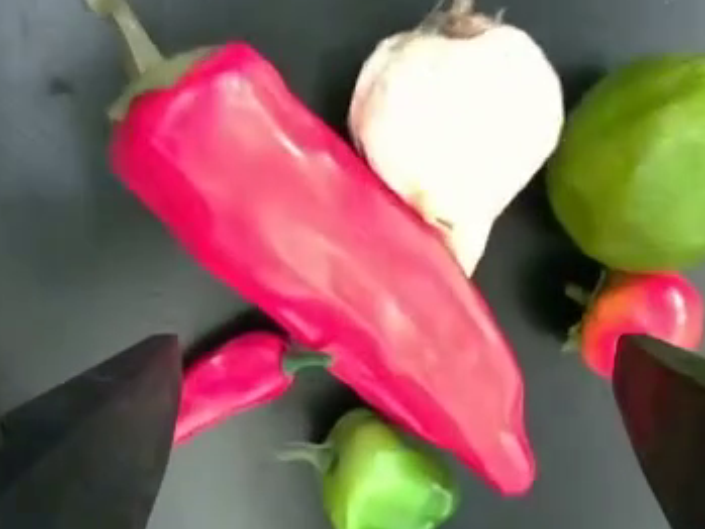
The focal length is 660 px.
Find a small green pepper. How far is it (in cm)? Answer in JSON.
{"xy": [382, 477], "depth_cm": 15.4}
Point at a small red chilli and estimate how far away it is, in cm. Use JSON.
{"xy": [233, 382], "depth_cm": 15.0}
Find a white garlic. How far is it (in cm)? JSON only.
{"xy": [463, 112], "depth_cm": 12.5}
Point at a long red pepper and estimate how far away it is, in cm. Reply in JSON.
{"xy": [316, 253], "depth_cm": 13.1}
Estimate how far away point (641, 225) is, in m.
0.138
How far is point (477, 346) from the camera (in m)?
0.145
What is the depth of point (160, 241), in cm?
15.3
